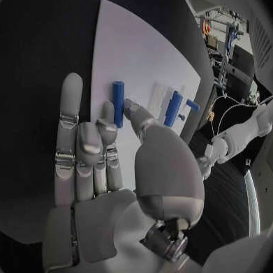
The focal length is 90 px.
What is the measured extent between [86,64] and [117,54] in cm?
3.8

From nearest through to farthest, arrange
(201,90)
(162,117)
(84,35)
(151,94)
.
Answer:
(84,35)
(151,94)
(162,117)
(201,90)

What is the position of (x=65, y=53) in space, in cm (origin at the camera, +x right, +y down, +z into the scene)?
(-6.6, -6.6, 6.1)

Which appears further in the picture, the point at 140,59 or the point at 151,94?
the point at 151,94

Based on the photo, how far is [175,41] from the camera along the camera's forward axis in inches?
5.66

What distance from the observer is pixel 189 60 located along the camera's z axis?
205 millimetres

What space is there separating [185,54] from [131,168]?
10.58 inches

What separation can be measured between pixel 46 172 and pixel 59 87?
10.9 cm

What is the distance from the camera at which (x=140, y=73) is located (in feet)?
0.425

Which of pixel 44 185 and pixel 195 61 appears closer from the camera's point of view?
pixel 44 185

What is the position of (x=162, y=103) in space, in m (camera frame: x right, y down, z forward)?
(0.057, -0.058, 0.198)

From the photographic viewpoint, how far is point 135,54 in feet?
0.359

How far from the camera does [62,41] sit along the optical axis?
5.2 centimetres

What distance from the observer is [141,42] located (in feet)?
0.344

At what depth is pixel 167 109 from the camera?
0.639ft

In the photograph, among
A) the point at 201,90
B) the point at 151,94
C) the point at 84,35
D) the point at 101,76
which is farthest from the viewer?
the point at 201,90

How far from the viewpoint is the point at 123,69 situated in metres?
0.110

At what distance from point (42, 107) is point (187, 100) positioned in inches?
13.28

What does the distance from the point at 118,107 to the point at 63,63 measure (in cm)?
7.7

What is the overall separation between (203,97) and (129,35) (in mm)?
546

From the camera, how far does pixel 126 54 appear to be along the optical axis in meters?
0.101

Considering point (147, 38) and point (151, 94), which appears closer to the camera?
point (147, 38)

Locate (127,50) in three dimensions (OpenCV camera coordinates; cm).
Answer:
(-0.9, -8.6, 9.9)
